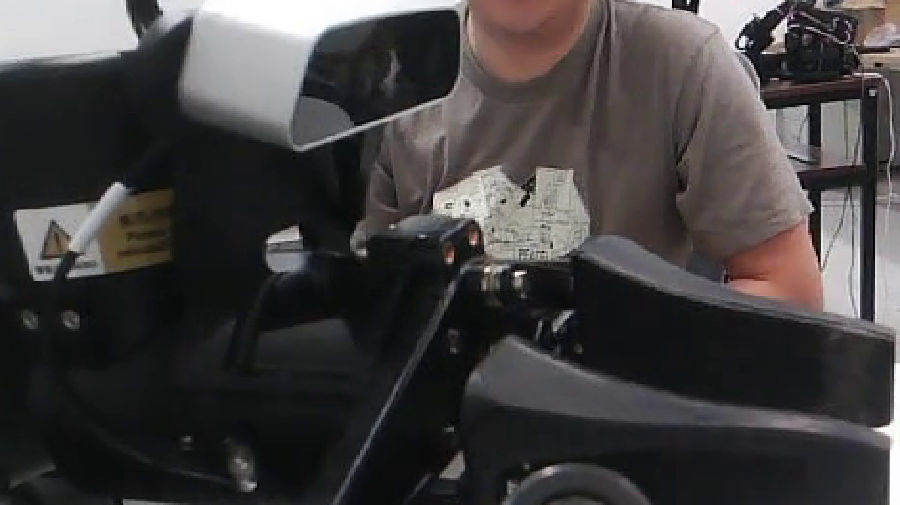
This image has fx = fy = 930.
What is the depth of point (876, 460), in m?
0.155
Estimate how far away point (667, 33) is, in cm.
71.8
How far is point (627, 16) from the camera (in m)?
0.719
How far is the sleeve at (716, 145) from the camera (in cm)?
71.7
